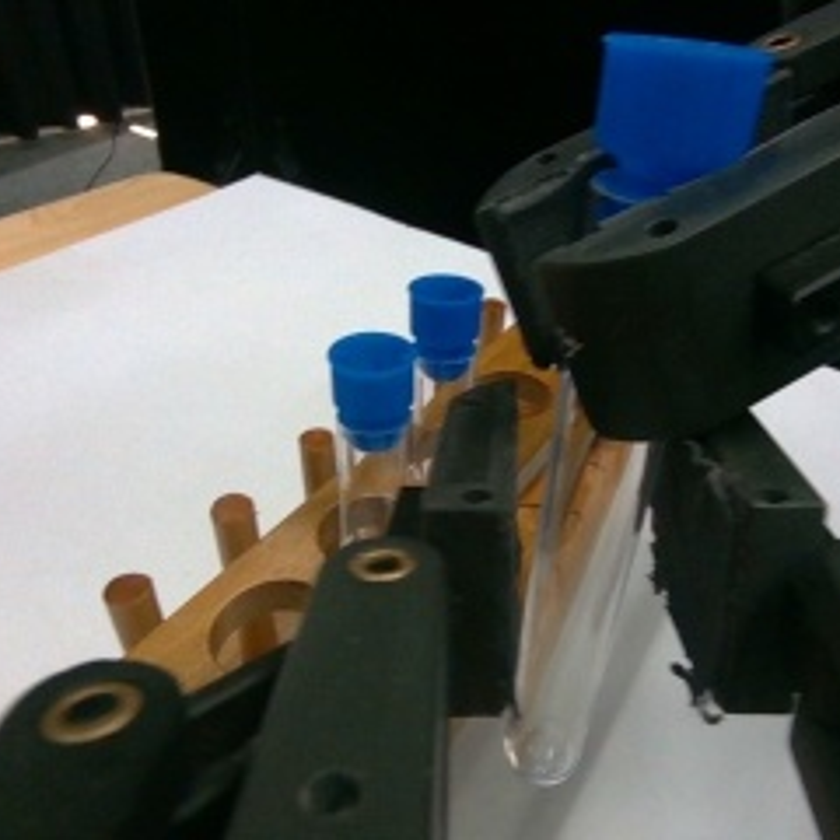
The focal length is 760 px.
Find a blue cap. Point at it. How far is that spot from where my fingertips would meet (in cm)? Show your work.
Where the fingertips would meet: at (583, 471), depth ≈ 11.4 cm
Blue cap: at (684, 106), depth ≈ 7.5 cm
Forward = object depth - fingertip depth = 7.5 - 11.4 = -3.9 cm
Right of the fingertips ≈ 0.7 cm
Down from the fingertips ≈ -3.8 cm
Straight-line distance = √(forward² + right² + down²) = √((-3.9)² + 0.7² + (-3.8)²) = 5.5 cm
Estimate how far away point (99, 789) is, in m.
0.052
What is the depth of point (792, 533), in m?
0.070
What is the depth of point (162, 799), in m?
0.056
